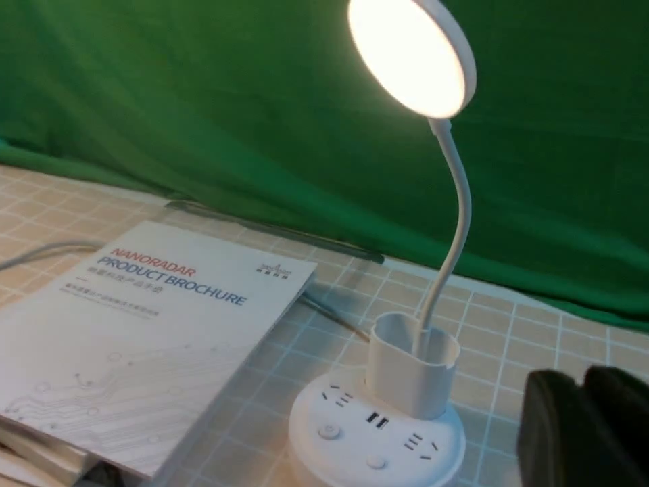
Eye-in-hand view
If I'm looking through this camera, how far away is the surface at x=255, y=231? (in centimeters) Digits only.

74.0

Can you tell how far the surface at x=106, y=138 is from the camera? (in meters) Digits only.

0.784

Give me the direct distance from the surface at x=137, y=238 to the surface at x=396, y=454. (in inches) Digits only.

13.2

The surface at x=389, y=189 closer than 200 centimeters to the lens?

yes

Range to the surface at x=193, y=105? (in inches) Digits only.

29.0

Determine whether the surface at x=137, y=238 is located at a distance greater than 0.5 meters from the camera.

yes

